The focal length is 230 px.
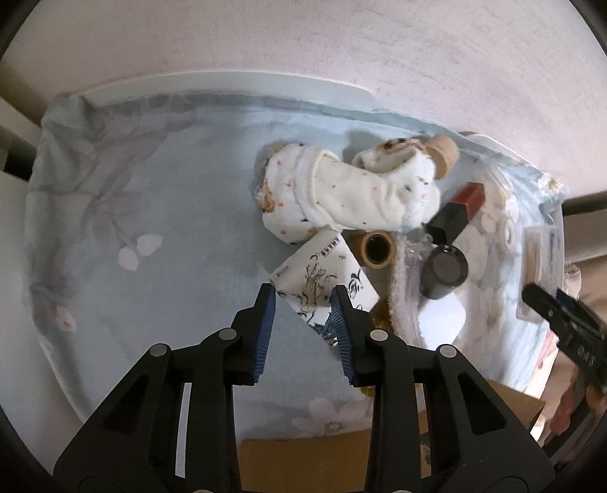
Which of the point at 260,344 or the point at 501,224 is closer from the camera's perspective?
the point at 260,344

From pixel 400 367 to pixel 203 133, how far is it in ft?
0.617

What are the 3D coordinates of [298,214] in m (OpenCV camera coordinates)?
(-0.002, -0.018, 0.139)

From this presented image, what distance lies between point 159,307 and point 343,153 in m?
0.181

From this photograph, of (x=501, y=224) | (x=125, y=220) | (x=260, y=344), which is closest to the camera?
(x=260, y=344)

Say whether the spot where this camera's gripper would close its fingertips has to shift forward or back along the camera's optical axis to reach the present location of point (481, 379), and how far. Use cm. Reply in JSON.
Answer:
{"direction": "back", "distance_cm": 8.1}

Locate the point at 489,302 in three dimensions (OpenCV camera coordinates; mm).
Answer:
(210, 64, 193)

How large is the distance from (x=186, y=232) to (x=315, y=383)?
0.482ft

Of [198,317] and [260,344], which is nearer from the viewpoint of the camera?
[260,344]

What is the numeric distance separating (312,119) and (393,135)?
75 millimetres

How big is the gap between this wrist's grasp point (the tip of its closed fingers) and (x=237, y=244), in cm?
6.1

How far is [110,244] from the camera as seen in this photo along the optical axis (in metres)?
0.136

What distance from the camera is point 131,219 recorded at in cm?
14.0

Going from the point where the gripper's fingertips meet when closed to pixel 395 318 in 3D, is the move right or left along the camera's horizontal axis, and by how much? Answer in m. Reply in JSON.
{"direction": "right", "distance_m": 0.060}

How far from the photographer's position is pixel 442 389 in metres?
0.054

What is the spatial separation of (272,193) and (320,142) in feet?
0.204

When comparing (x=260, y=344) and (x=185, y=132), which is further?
(x=185, y=132)

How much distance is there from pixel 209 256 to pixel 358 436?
7.84 inches

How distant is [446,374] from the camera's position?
57 millimetres

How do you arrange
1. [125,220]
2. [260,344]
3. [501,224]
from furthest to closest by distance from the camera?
[501,224], [125,220], [260,344]

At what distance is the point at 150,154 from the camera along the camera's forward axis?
5.70 inches

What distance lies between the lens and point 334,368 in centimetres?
16.1

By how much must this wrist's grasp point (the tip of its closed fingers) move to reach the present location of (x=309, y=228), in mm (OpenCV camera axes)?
(5, -45, 10)

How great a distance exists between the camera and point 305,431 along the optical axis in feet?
0.494

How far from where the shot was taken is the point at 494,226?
202mm

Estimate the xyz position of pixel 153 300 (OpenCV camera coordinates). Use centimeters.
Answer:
(-10.8, 4.1, 14.2)

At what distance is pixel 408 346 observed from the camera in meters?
0.074
